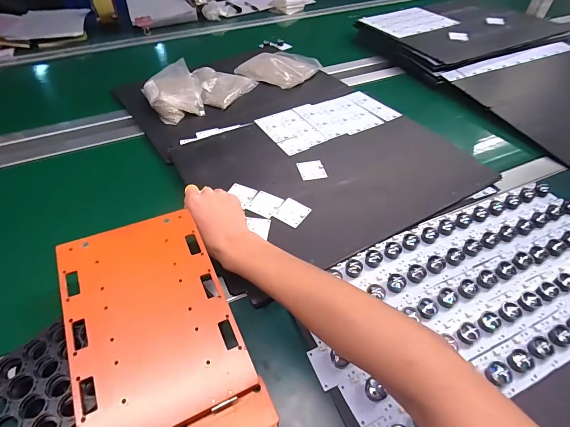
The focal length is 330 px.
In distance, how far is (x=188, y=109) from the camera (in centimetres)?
70.2

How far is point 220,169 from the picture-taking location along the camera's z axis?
1.883 ft

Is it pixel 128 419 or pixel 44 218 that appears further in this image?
pixel 44 218

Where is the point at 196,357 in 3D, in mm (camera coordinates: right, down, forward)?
(-89, 145, 324)

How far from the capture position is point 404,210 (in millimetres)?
531

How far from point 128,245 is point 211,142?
30.0 centimetres

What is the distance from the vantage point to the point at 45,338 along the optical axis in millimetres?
322

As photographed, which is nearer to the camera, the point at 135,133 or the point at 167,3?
the point at 135,133

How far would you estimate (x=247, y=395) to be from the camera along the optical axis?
0.320m

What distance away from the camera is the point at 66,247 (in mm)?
372

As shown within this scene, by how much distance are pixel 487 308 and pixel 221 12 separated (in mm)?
1183

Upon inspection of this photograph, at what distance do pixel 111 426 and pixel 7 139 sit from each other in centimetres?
65.5

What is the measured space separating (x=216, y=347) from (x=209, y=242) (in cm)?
12.7

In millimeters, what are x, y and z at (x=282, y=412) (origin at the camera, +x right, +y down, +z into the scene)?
(-3, 212, 349)

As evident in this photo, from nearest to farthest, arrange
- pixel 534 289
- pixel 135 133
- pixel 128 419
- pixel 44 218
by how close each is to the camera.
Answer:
pixel 128 419
pixel 534 289
pixel 135 133
pixel 44 218

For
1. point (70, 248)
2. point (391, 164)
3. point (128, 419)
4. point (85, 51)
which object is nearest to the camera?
point (128, 419)

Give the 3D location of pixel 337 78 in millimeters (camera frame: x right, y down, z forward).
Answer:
(135, -354, 862)

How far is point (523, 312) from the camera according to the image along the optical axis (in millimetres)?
410

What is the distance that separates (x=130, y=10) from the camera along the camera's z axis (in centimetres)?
109.5

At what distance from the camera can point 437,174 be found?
1.934 ft

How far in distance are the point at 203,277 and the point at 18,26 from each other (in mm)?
1159

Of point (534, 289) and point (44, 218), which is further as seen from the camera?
point (44, 218)

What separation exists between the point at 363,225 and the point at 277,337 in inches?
8.43
